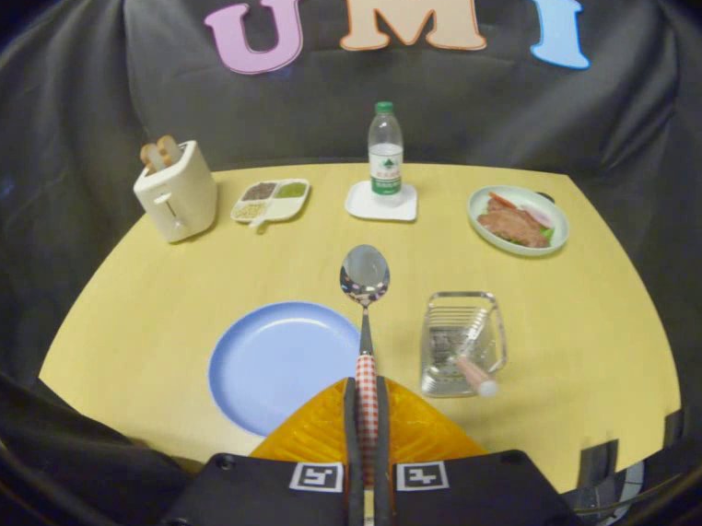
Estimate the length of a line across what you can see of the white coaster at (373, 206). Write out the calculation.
True size ~ 14.4 cm
Edges: (346, 199), (416, 202)
Apparent size = sqrt((416 - 346)**2 + (202 - 199)**2) = 70 px
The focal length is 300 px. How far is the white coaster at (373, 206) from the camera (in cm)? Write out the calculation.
Depth = focal length * true size / apparent size = 300 * 14.4 / 70 = 61.7 cm
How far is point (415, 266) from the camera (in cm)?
47.3
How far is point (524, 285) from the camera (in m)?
0.423
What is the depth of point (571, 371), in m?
0.305
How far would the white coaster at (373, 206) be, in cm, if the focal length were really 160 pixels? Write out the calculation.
Depth = focal length * true size / apparent size = 160 * 14.4 / 70 = 32.9 cm
